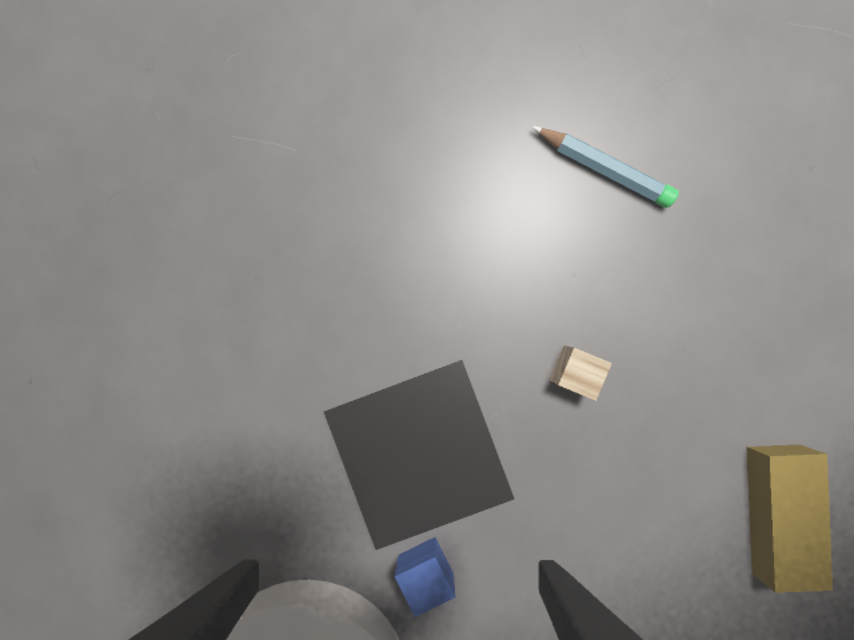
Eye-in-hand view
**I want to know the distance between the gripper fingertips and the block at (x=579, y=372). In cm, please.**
14 centimeters in a straight line.

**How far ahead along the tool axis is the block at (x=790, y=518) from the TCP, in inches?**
4 inches forward.

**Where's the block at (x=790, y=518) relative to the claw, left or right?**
Going by the photo, right.

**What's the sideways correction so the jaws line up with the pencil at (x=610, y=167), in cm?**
Something like 11 centimeters to the right.

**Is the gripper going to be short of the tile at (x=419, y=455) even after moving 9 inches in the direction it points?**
no

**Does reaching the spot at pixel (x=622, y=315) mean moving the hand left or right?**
Right, judging by the image.

